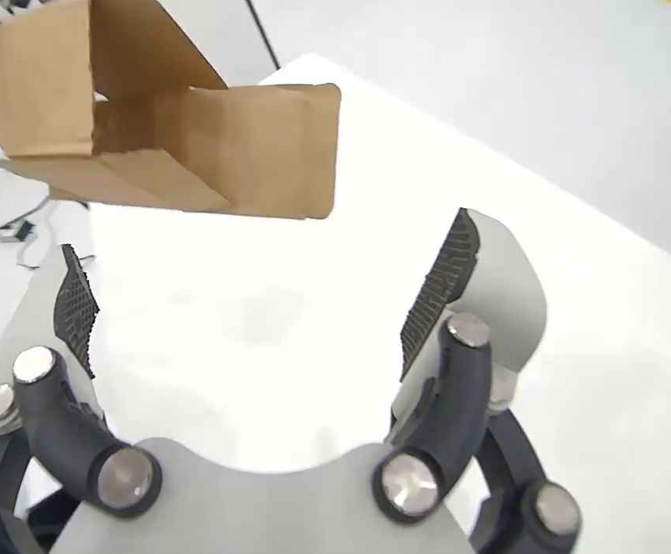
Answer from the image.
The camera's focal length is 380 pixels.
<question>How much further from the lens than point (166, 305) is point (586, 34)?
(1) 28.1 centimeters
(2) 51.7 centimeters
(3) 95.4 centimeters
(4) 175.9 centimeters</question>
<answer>3</answer>
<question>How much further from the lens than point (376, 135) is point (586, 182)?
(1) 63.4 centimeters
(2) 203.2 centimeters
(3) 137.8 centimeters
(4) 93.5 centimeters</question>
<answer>1</answer>
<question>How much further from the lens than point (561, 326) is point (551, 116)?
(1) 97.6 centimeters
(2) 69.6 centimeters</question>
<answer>1</answer>
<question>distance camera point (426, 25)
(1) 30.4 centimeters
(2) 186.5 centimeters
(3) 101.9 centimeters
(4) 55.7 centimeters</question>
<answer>2</answer>
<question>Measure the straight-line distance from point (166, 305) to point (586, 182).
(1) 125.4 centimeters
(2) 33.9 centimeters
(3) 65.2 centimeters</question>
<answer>1</answer>
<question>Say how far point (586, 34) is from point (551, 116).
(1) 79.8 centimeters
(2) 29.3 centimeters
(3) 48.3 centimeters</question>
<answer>3</answer>
